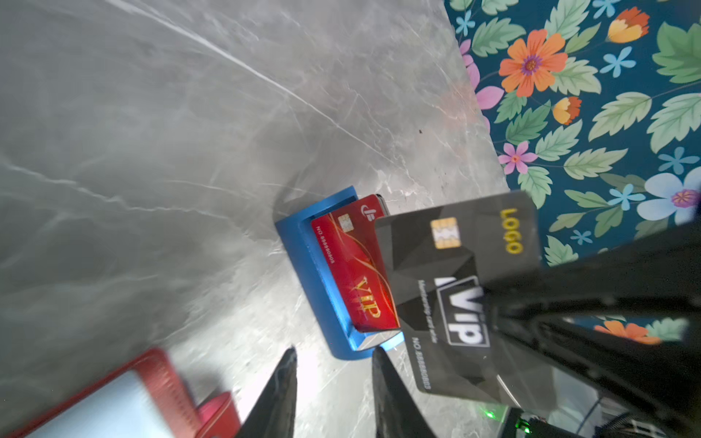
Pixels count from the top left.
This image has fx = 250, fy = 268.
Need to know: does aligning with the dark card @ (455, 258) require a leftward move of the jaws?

no

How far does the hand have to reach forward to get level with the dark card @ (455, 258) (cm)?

about 1.5 centimeters

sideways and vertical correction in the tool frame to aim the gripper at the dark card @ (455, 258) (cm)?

4.3 centimeters to the right, then 3.3 centimeters up

